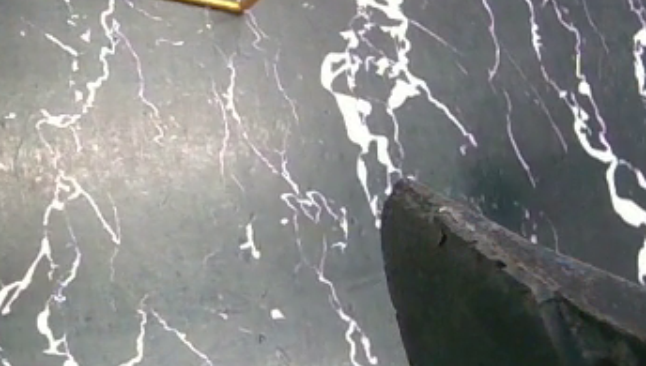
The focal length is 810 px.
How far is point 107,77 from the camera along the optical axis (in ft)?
1.21

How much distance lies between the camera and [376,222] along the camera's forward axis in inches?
16.33

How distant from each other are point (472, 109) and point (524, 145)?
0.04m

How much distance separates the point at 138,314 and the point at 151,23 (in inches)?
5.38

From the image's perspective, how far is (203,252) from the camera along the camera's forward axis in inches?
14.79

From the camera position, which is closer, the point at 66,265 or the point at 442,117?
the point at 66,265

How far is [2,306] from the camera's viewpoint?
334 mm

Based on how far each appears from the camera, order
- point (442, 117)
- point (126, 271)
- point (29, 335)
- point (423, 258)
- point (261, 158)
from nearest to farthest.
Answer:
1. point (423, 258)
2. point (29, 335)
3. point (126, 271)
4. point (261, 158)
5. point (442, 117)

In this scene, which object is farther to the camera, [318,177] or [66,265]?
[318,177]

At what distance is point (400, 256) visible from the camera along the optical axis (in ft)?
0.48

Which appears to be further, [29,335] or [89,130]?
[89,130]

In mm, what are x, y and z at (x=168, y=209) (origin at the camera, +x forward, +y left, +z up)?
(371, 72, -12)

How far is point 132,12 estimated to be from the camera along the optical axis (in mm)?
377

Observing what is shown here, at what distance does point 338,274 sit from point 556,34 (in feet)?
0.63

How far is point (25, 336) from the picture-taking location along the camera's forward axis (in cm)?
33.7

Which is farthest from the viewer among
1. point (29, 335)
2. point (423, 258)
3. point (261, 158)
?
point (261, 158)

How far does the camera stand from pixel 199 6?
39.2 cm

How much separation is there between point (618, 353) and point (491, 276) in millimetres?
26

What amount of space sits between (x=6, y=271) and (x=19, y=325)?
0.078 feet

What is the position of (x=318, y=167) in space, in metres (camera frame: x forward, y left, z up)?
(0.406, 0.004, 0.008)

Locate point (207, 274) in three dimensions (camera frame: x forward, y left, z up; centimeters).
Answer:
(37.5, 5.4, -4.2)

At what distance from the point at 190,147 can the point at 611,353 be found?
1.012 ft

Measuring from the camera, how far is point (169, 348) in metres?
0.36
